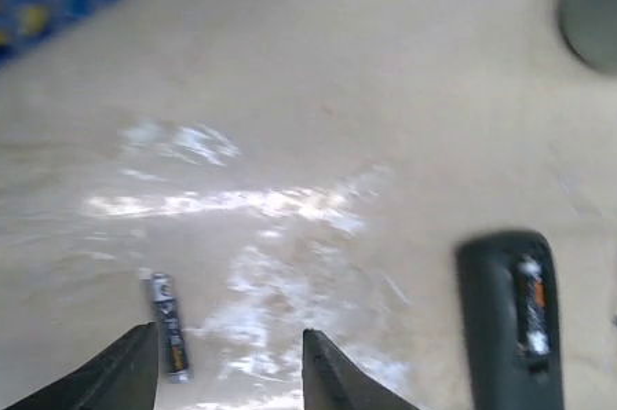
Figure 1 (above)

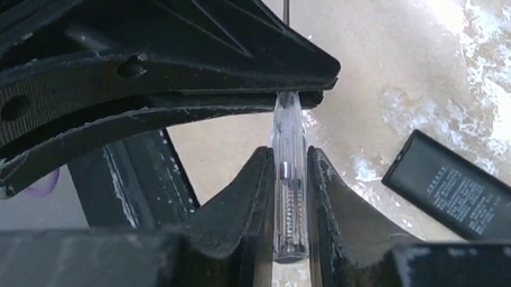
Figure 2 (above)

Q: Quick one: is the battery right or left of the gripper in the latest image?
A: right
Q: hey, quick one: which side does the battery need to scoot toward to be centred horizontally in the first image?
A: right
